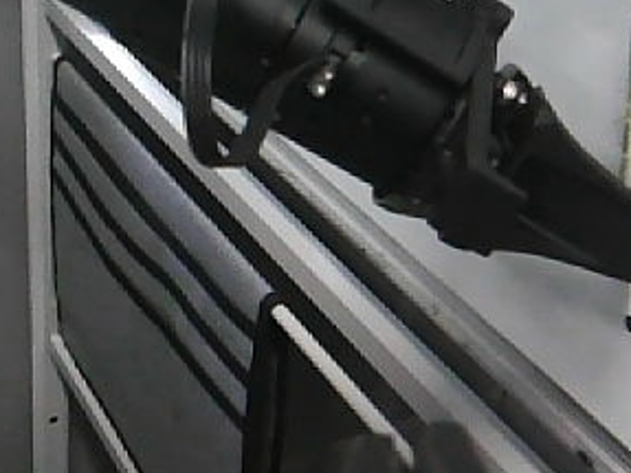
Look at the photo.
### need distance the surface at (x=97, y=95) to the surface at (x=5, y=344)
about 410mm

### Find the distance between the surface at (x=247, y=133) and the camera.
about 315mm

### How far is the surface at (x=5, y=344) from me, looking through this camera?
about 1156mm

### distance from camera to the surface at (x=104, y=306)?
about 934mm

